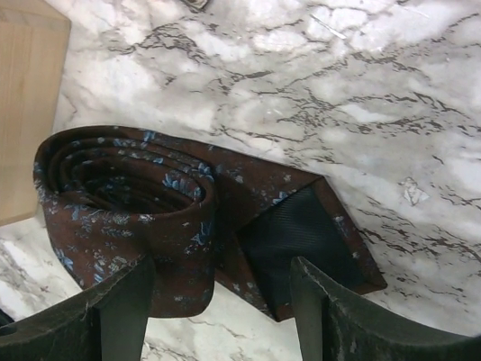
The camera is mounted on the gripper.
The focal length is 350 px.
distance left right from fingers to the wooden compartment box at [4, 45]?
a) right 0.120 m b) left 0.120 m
b)
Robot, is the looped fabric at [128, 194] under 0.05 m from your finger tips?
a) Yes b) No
b)
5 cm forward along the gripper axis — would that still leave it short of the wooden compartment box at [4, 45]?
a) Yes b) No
a)
